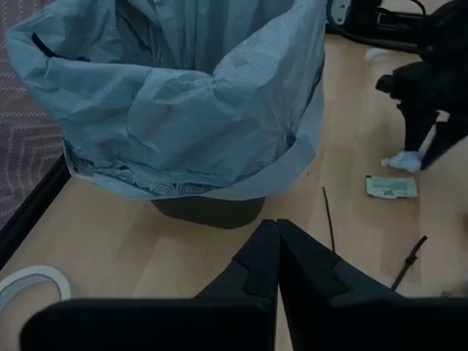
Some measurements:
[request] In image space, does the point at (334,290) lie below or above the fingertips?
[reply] Below.
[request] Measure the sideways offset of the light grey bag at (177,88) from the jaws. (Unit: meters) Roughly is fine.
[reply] 0.06 meters to the left.
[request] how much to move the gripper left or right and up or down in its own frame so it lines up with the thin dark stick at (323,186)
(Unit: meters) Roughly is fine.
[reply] 0.08 meters to the right, 0.10 meters down.
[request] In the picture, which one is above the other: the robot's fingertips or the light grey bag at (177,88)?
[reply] The light grey bag at (177,88).
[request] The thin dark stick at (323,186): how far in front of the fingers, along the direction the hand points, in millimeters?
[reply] Roughly 295 millimeters.
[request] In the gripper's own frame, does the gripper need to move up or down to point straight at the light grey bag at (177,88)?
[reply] Up.
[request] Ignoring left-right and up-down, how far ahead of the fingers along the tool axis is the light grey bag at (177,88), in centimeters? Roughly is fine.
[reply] Roughly 11 centimeters.
